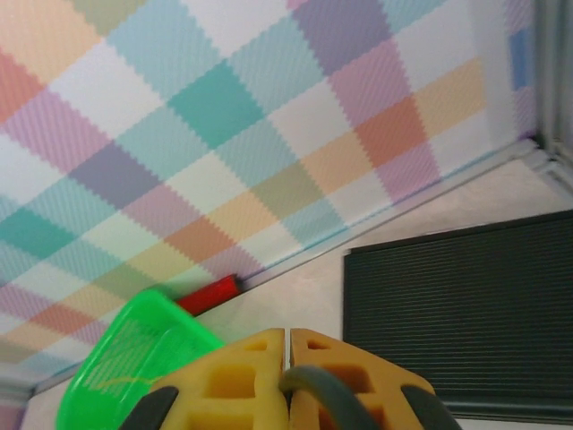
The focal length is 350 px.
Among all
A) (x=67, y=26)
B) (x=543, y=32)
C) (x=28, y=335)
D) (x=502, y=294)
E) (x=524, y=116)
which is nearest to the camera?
(x=67, y=26)

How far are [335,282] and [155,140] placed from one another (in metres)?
0.339

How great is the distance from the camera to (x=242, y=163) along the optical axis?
0.498m

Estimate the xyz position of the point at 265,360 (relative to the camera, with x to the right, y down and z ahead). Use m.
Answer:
(-0.004, 0.030, 0.073)

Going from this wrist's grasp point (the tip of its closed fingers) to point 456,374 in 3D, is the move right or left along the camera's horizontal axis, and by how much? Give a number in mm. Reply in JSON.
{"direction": "right", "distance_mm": 176}

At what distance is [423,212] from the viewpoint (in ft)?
1.814

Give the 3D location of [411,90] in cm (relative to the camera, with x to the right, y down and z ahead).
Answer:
(17.0, -16.6, 46.1)

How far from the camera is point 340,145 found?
0.505 meters

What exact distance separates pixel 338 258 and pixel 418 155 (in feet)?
0.675

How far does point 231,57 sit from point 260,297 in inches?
15.61

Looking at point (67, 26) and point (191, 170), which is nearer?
point (67, 26)

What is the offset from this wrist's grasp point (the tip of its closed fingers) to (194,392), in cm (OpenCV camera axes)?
(-1.7, -0.3, -3.0)

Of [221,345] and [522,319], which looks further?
[221,345]

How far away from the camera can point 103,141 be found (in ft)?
1.437

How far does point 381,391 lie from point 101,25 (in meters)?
0.414

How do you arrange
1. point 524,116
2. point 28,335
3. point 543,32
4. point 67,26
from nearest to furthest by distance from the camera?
point 67,26, point 543,32, point 524,116, point 28,335

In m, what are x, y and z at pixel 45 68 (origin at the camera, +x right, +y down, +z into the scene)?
(-0.250, -0.156, 0.367)

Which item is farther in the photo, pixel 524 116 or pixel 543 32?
pixel 524 116

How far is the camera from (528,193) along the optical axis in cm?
48.3

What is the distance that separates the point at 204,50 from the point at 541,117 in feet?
1.584

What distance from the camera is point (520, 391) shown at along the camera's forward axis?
32.3cm

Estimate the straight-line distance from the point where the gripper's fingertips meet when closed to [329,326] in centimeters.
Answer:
45.7

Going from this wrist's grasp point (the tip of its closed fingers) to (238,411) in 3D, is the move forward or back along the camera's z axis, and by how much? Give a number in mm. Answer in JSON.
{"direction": "back", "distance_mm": 34}

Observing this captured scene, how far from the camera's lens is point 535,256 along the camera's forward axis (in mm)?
376

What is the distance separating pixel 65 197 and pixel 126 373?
36.1 cm

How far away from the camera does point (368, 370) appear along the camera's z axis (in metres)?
0.069

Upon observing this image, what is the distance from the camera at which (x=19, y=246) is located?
537mm
